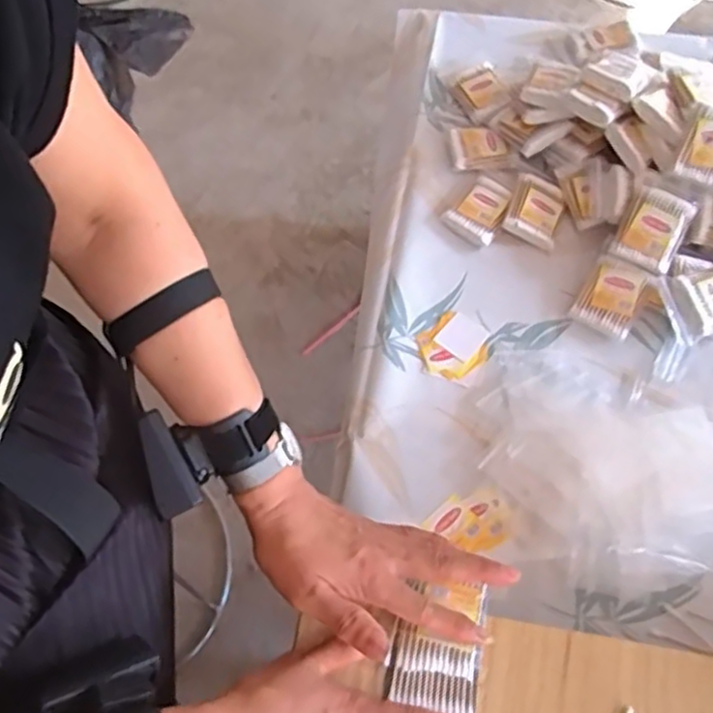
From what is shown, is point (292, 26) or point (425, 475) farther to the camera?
point (292, 26)

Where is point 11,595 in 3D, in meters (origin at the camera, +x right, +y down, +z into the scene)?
(-0.187, 0.130, 0.369)

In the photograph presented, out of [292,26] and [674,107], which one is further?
[292,26]

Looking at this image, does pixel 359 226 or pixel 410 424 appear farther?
pixel 359 226

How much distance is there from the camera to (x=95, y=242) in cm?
41.3

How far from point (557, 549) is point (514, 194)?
1.195 ft

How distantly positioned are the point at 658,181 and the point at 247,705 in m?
0.59

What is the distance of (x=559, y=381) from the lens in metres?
0.65

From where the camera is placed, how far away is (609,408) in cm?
61.7

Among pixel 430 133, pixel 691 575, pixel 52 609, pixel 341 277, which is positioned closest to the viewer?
pixel 52 609

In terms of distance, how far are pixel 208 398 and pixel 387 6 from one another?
1446 mm

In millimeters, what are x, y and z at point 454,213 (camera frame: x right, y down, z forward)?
(102, -150, 725)

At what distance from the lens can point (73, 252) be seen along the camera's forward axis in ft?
1.38

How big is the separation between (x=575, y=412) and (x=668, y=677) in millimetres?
218

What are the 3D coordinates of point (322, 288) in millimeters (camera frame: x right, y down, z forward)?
(-62, -124, 1264)

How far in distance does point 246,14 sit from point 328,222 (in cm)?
65.1

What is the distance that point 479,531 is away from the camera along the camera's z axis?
0.59 metres

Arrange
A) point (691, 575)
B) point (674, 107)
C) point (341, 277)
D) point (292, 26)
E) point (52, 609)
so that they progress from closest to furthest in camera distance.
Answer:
point (52, 609) < point (691, 575) < point (674, 107) < point (341, 277) < point (292, 26)

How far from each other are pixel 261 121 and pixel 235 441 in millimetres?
1132

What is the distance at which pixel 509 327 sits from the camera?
675mm

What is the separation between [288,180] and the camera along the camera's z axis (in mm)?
1355

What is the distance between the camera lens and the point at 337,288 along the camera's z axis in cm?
126.9

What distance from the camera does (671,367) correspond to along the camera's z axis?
2.157ft
